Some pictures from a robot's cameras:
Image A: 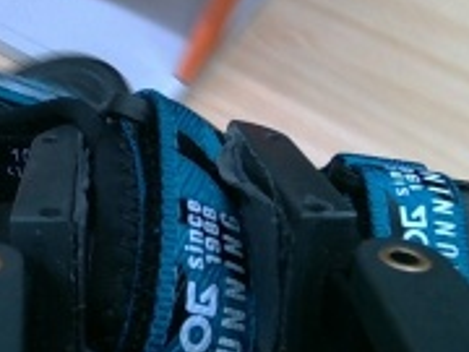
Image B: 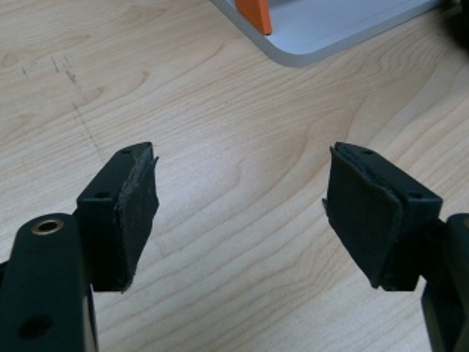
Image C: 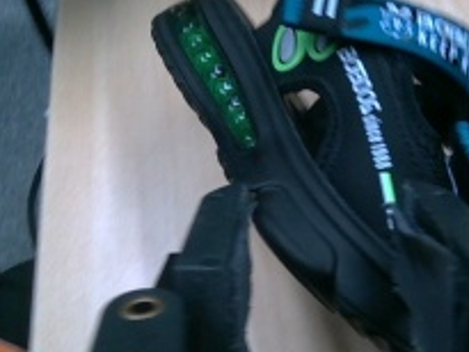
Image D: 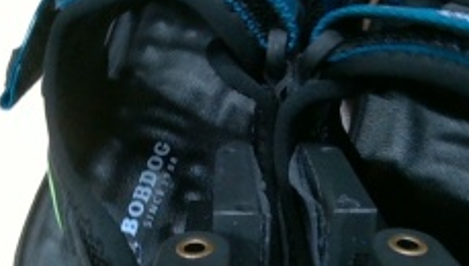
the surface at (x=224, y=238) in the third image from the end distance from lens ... 0.17 m
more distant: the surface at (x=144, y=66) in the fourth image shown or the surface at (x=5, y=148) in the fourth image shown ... the surface at (x=5, y=148) in the fourth image shown
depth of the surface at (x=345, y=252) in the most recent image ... 0.07 m
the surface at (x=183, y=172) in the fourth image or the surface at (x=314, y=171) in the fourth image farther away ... the surface at (x=183, y=172) in the fourth image
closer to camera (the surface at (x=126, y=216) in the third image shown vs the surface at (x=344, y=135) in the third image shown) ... the surface at (x=344, y=135) in the third image shown
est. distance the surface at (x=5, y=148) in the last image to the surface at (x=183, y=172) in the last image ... 0.10 m
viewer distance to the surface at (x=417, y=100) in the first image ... 0.34 m
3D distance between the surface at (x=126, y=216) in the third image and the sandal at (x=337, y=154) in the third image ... 0.12 m
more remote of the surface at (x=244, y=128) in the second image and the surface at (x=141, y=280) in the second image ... the surface at (x=244, y=128) in the second image
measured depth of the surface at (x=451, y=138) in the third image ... 0.15 m
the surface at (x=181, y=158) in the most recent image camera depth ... 0.12 m
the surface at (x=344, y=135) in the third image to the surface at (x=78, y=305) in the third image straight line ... 0.13 m
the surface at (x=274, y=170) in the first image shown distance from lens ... 0.09 m
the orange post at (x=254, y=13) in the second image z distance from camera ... 0.24 m
